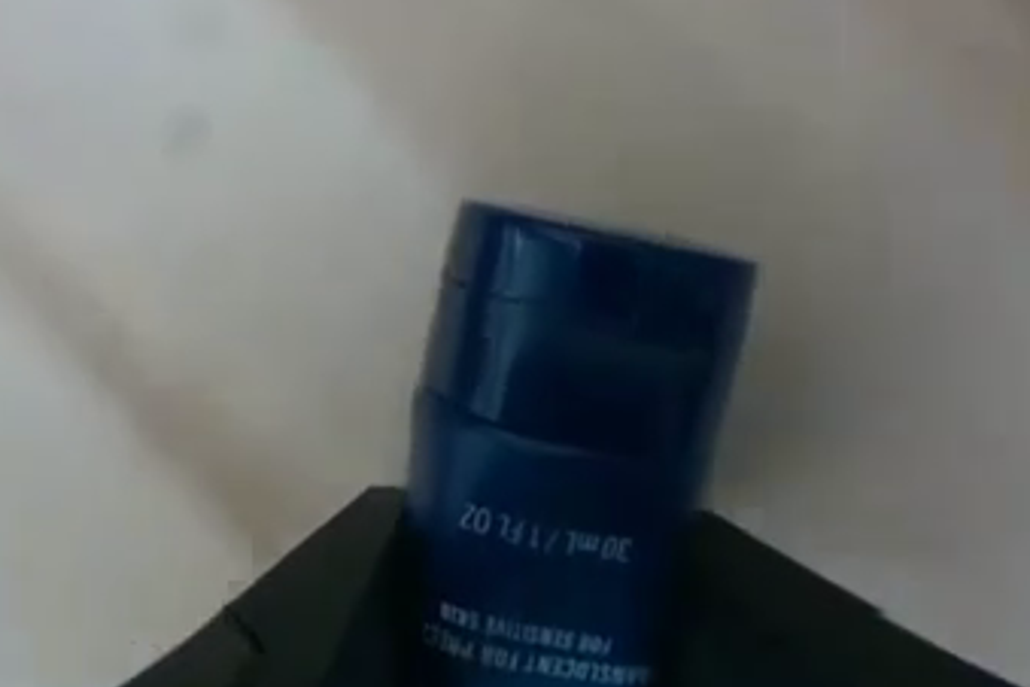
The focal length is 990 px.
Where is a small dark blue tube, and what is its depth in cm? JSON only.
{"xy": [587, 332], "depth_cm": 8.7}
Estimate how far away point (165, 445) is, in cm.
11.6
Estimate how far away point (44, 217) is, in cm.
11.5
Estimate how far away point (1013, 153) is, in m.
0.105
